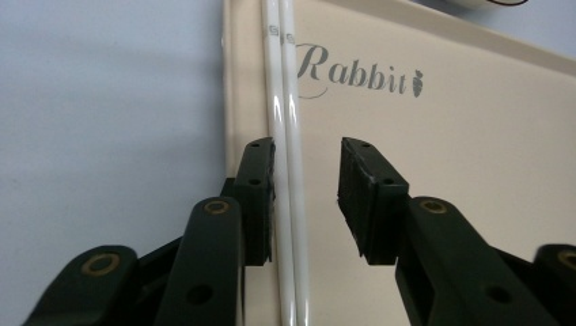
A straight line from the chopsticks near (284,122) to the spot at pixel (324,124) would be 22 mm long.
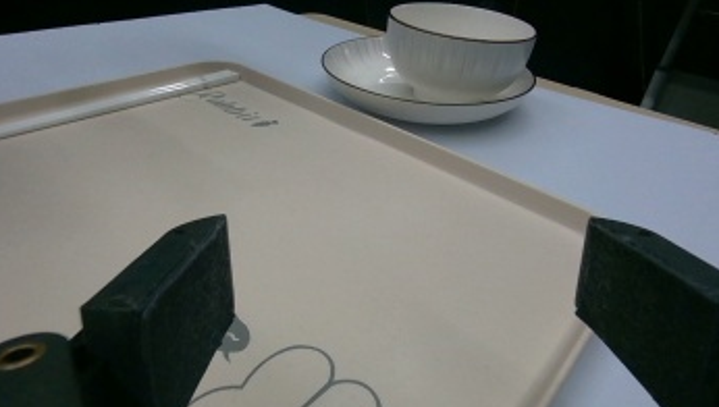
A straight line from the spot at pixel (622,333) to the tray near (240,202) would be 209 mm long.
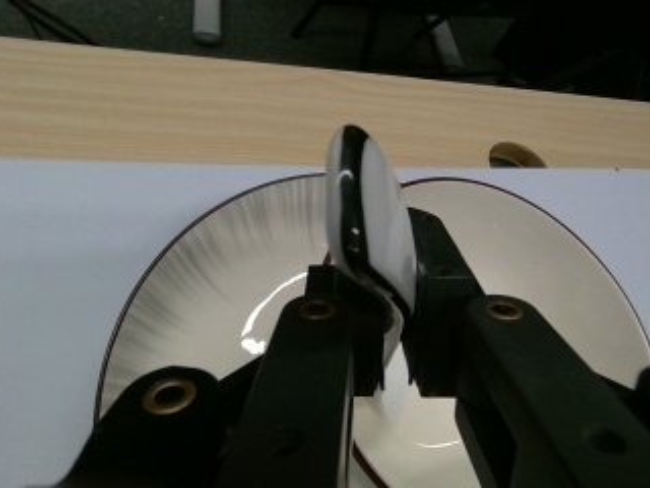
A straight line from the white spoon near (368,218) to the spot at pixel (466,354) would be 30 mm long.
